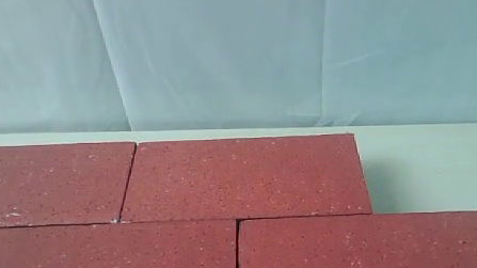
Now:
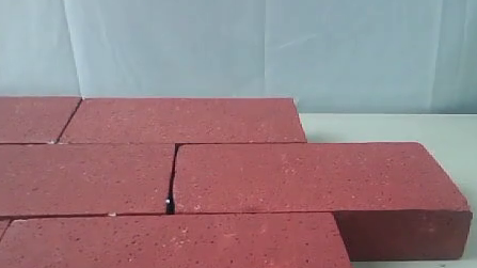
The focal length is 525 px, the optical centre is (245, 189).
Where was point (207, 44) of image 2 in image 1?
[260, 62]
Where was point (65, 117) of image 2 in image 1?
[123, 179]
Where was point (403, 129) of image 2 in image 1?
[474, 150]
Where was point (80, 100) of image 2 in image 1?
[134, 148]
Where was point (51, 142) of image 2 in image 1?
[114, 221]
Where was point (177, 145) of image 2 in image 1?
[238, 222]
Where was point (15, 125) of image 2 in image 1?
[75, 194]
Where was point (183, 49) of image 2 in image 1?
[234, 68]
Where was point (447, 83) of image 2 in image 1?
out of view
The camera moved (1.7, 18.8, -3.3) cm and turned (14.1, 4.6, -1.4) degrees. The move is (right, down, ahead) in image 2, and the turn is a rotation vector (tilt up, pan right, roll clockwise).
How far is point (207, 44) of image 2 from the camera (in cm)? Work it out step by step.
Match in image 1: (260, 62)
Lens distortion: small
With the camera's turn undone = (260, 62) rotated by (-14.1, -4.6, 1.4) degrees = (219, 193)
Parallax in y = 193 − 44 = 149 px
Pixels from centre = 193 − 189 = 4 px
Depth = (focal length × move down − pixels from centre × move ahead) / parallax = (525 × 18.8 − 4 × (-3.3)) / 149 = (9870 − (-13.2)) / 149 = 9883.2 / 149 = 66.3 cm
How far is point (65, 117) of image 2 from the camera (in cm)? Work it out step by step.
Match in image 1: (123, 179)
Lens distortion: small
With the camera's turn undone = (123, 179) rotated by (-14.1, -4.6, 1.4) degrees = (72, 308)
Parallax in y = 308 − 117 = 191 px
Pixels from centre = 308 − 189 = 119 px
Depth = (focal length × move down − pixels from centre × move ahead) / parallax = (525 × 18.8 − 119 × (-3.3)) / 191 = (9870 − (-392.7)) / 191 = 10262.7 / 191 = 53.7 cm
